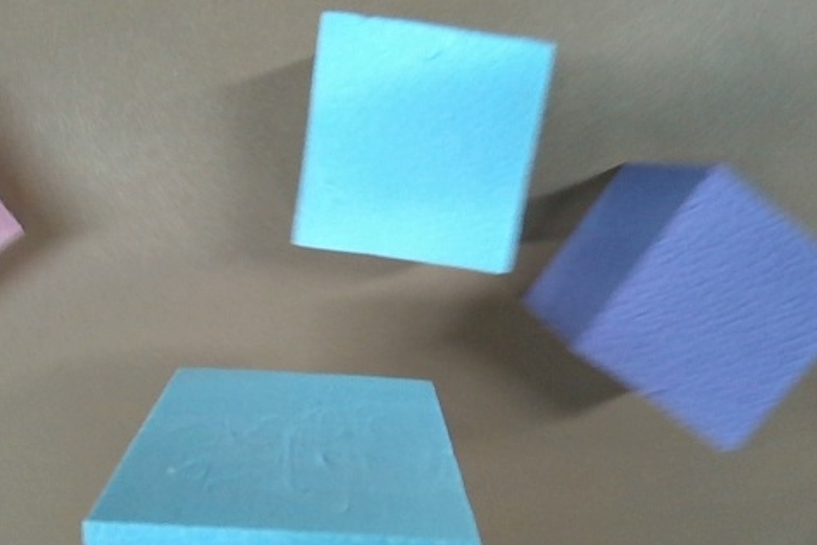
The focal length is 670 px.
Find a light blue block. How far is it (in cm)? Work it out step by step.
Position in the image: (426, 111)
Endpoints: (406, 258), (438, 26)
Apparent size = √((438 - 406)² + (258 - 26)²) = 234 px
Real size ≈ 5.9 cm
Distance = focal length · real size / apparent size = 670 · 5.9 / 234 = 16.9 cm
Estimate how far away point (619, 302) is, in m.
0.19
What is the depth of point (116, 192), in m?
0.24
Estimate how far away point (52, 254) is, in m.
0.25
